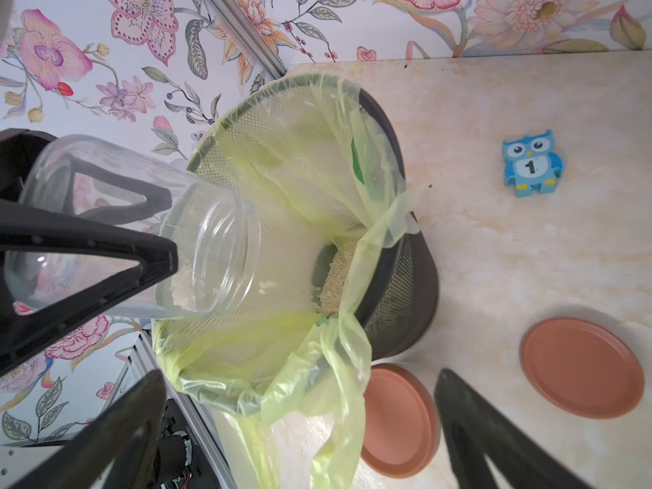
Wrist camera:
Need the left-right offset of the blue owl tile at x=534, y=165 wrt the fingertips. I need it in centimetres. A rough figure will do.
right by 28 cm
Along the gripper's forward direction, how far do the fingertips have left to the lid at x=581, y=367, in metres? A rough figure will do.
roughly 0.11 m
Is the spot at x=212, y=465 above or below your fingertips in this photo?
below
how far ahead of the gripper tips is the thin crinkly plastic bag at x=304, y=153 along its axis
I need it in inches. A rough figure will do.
roughly 8 in
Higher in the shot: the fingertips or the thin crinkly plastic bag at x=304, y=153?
the thin crinkly plastic bag at x=304, y=153
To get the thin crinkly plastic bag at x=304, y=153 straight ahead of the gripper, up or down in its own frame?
up
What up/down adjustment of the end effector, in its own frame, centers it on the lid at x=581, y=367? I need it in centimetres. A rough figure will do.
down by 13 cm
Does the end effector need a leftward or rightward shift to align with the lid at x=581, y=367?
right
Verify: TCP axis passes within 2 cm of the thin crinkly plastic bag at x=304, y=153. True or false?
false
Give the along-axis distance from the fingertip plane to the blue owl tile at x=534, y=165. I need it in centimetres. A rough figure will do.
roughly 26 cm
